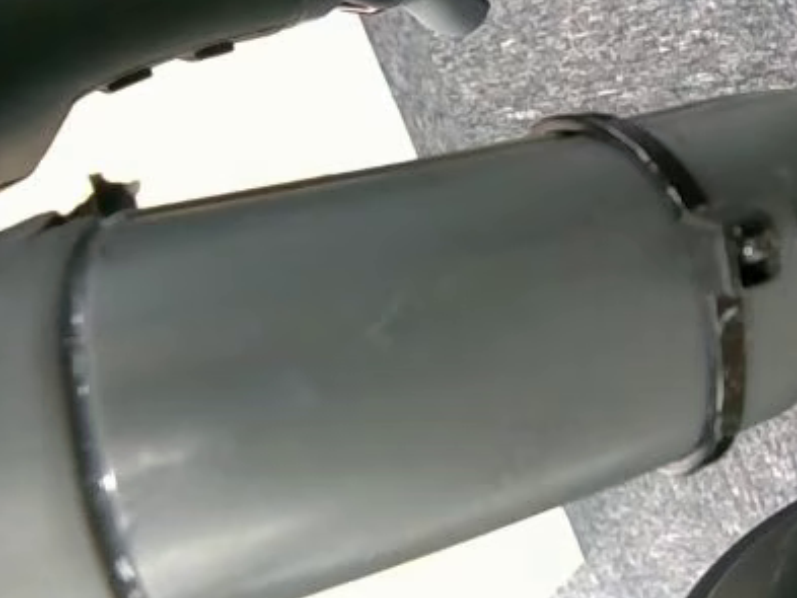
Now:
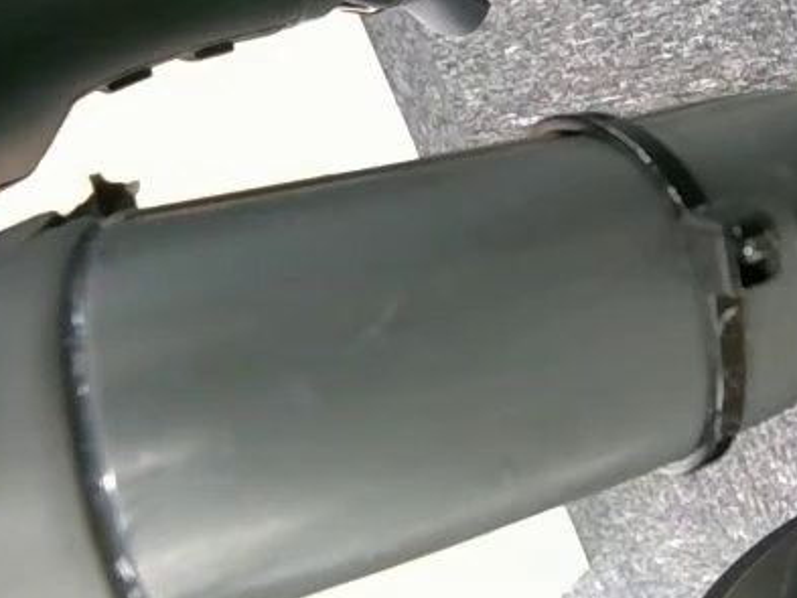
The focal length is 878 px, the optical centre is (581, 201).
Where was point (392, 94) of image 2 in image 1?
[388, 88]
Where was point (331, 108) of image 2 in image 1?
[328, 111]
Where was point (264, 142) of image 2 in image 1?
[260, 136]
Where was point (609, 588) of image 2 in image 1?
[604, 582]
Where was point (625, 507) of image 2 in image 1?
[621, 501]
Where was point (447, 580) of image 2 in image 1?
[442, 575]
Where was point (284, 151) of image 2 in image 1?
[280, 144]
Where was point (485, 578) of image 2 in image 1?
[480, 573]
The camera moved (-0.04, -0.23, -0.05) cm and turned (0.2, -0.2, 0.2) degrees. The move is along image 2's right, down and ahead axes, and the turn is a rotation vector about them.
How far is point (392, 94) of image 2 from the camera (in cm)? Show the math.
In image 1: (388, 88)
Lens distortion: small
With the camera's turn undone = (388, 88) rotated by (-0.2, 0.2, -0.2) degrees = (391, 92)
Shift in y = 92 - 94 = -2 px, too small to triangulate
Depth by eye ≈ 109.3 cm
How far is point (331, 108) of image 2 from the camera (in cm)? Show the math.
In image 1: (328, 111)
Lens distortion: small
With the camera's turn undone = (328, 111) rotated by (-0.2, 0.2, -0.2) degrees = (331, 115)
Shift in y = 115 - 108 = 7 px, too small to triangulate
Depth by eye ≈ 104.0 cm
